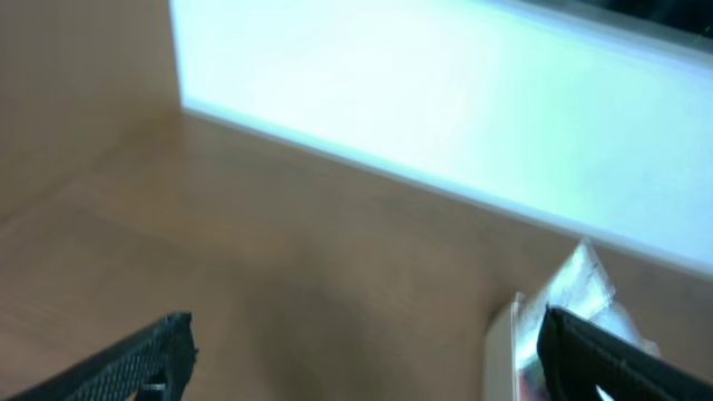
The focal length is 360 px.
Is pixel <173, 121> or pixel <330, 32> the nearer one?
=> pixel <330, 32>
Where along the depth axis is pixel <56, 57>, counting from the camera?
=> 53.5 centimeters
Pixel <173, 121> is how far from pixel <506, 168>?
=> 71.5 centimeters
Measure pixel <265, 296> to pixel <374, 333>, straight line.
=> 16.4 centimeters
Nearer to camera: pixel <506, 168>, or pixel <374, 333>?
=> pixel <374, 333>
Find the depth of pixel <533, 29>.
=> 57.7 centimeters
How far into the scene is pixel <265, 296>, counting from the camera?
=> 51.8 centimeters
